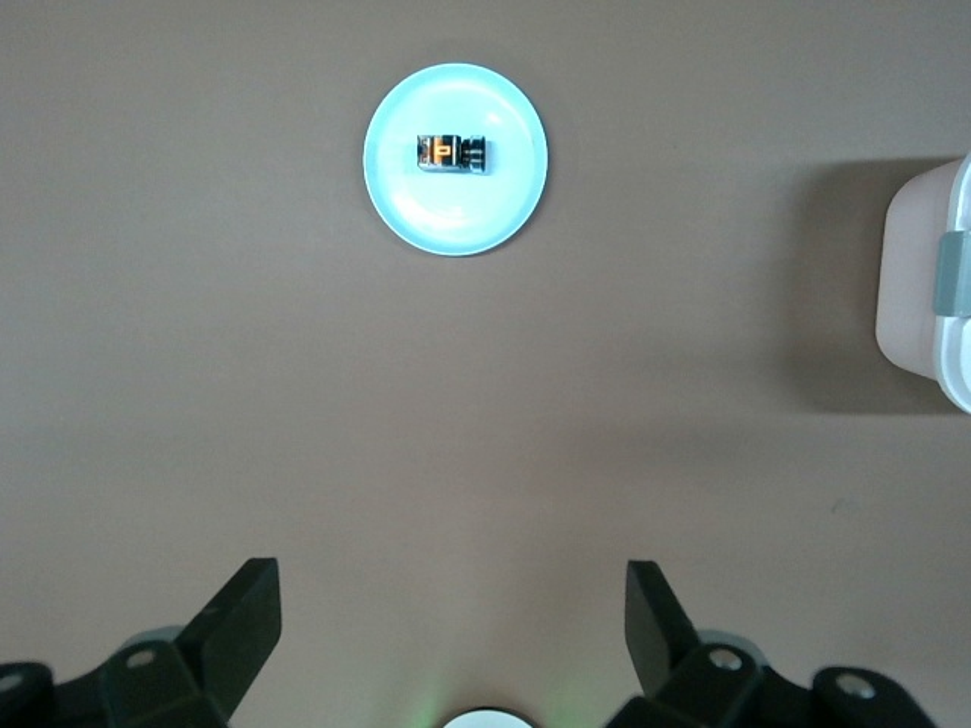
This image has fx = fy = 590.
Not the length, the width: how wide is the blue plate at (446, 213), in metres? 0.185 metres.
